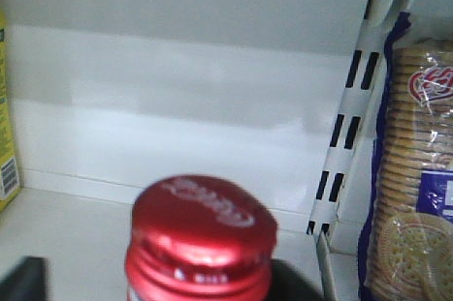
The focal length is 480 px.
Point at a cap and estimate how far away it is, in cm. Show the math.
Location: (205, 237)
Edges: (131, 240), (269, 259)
Size in the image = sqrt((269 - 131)^2 + (259 - 240)^2) = 139 px
True size ≈ 2.5 cm
Depth = focal length * true size / size in the image = 480 * 2.5 / 139 = 8.6 cm
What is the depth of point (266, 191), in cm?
40.8
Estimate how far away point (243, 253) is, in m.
0.079
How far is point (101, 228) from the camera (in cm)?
40.0
